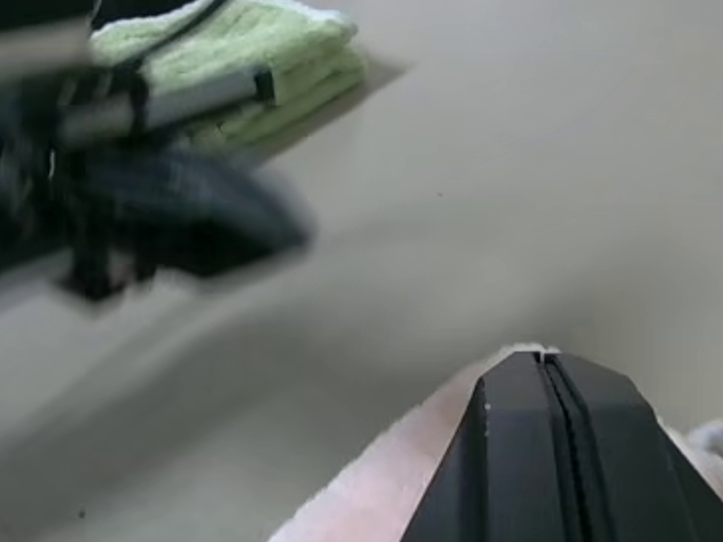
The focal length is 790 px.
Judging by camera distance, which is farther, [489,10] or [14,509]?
[489,10]

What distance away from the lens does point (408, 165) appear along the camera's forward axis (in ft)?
1.282

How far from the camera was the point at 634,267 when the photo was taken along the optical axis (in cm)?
28.4

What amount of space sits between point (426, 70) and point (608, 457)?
1.393 ft

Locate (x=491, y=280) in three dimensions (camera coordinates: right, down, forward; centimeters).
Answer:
(5.1, 0.4, 30.2)

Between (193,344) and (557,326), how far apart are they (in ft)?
0.484

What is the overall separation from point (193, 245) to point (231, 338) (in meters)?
0.113

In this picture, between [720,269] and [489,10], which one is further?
[489,10]

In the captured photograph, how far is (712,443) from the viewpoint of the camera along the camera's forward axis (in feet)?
0.702

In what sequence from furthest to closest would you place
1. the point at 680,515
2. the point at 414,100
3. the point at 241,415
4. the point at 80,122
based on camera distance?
the point at 414,100, the point at 241,415, the point at 80,122, the point at 680,515

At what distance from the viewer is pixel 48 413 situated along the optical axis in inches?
12.74

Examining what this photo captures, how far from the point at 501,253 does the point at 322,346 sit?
8.0cm

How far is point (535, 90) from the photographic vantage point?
0.410m

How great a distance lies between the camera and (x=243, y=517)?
0.253 metres

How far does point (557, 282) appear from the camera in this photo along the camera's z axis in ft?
0.951

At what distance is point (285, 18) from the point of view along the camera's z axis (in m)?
0.471

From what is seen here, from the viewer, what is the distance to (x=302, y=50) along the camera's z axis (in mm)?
463

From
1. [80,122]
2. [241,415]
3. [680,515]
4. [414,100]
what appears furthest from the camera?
[414,100]

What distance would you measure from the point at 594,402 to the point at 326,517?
177mm

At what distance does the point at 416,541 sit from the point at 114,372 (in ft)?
0.930

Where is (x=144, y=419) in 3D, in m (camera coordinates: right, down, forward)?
(-0.081, 0.056, 0.304)

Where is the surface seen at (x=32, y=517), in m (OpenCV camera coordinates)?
(-0.114, 0.086, 0.285)

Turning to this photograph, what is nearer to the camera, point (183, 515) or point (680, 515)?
point (680, 515)
